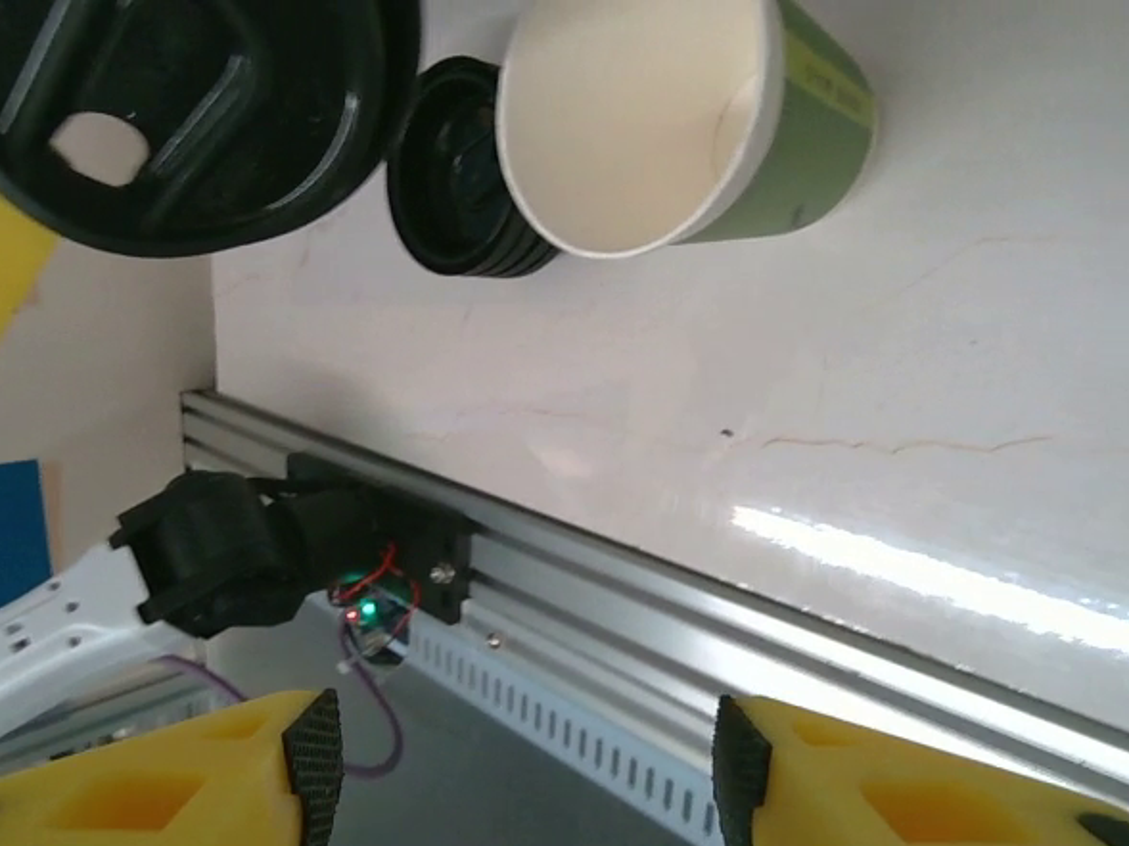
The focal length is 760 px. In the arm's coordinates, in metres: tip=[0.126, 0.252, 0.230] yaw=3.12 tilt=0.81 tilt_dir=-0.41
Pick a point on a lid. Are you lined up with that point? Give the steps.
Lid: at (453, 177)
Spot straight below the gripper: (990, 475)
Gap right in the image ≈ -0.215 m
Gap up in the image ≈ 0.113 m
Image right, in the arm's axes = (cos(yaw), sin(yaw)) = (cos(3.12), sin(3.12)) = (-1.000, 0.022)
Image up, in the arm's axes = (-sin(yaw), cos(yaw)) = (-0.022, -1.000)
Move = gap right * image right + gap up * image up = -0.215 * (-1.000, 0.022) + 0.113 * (-0.022, -1.000) = (0.213, -0.118) m
Target = tip + move = (0.126, 0.252) + (0.213, -0.118) = (0.339, 0.134) m
Distance to move = sqrt(0.213^2 + (-0.118)^2) = 0.244 m
Lined up (within 0.02 m)? 0.244 >= 0.02, so no
